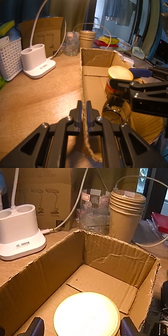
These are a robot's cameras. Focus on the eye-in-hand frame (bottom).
What's the length of the vector from pixel 122,213 to the open cardboard box at 115,260? Give it in millimetres.
=> 107 mm.
How much distance separates the camera from the open cardboard box at 115,260? Give it in millimetres.
=> 220 mm.
What's the as-the-crow-flies distance from pixel 81,300 to the gold lid at 86,317? Give it in millimetres.
=> 19 mm.
Work out how much farther pixel 129,287 lies from the camera than the gold lid at 86,317 does. Give it in millimetres.
=> 106 mm.
From the camera, how far is pixel 49,317? Give it in millimetres.
=> 173 mm.
pixel 35,276 vs pixel 81,300, which is further away
=> Pixel 35,276.
What is the depth value of pixel 122,213? Give it in millimetres.
=> 274 mm.
Tell me whether pixel 57,333 is closer to the camera than pixel 25,241. Answer yes or no.
=> Yes.
